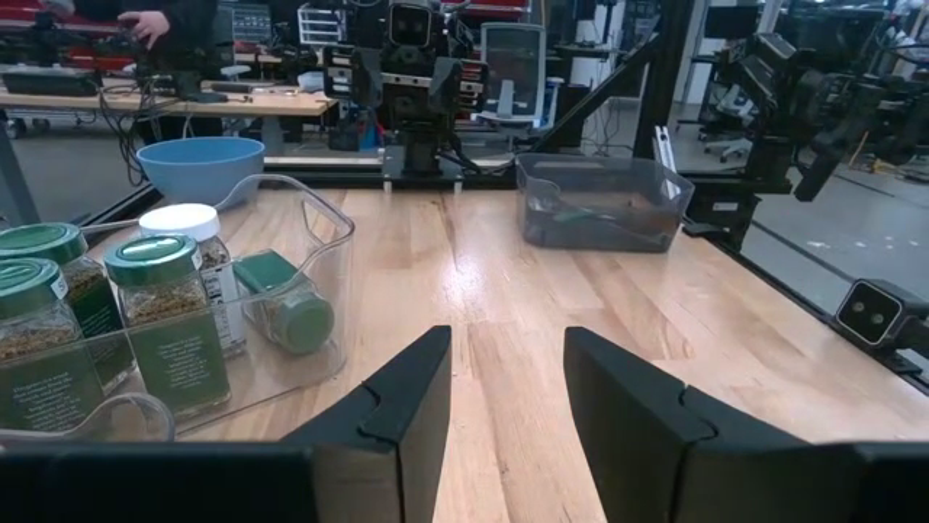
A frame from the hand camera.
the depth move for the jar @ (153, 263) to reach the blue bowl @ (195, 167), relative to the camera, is farther
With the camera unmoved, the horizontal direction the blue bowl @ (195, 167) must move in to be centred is right.
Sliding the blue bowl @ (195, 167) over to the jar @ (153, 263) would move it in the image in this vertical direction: down.
